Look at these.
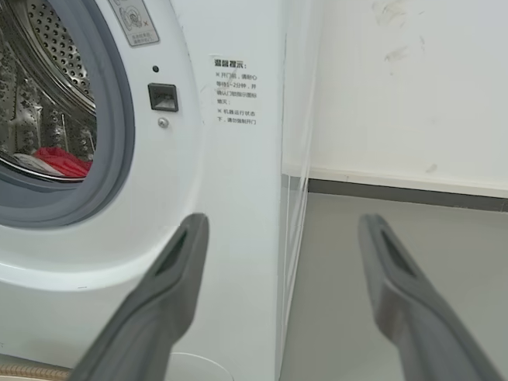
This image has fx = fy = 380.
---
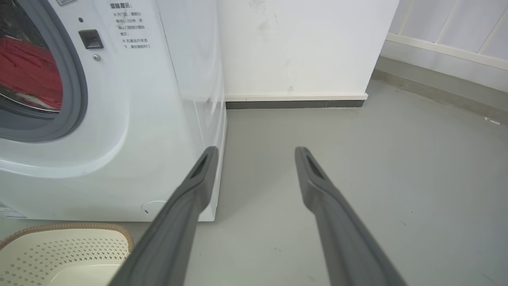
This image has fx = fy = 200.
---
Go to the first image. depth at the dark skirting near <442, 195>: 36.6in
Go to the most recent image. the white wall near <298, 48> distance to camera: 31.1in
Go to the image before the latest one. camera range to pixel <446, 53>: 30.0in
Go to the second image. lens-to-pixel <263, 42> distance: 30.4in
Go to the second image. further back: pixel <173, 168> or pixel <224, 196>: pixel <224, 196>
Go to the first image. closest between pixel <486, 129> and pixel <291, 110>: pixel <291, 110>
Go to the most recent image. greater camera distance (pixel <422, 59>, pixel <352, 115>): pixel <422, 59>
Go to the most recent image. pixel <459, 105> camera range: 38.6in
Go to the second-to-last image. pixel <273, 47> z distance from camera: 9.9in
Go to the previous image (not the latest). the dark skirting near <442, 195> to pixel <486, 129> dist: 7.3in
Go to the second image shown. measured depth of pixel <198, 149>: 14.0in
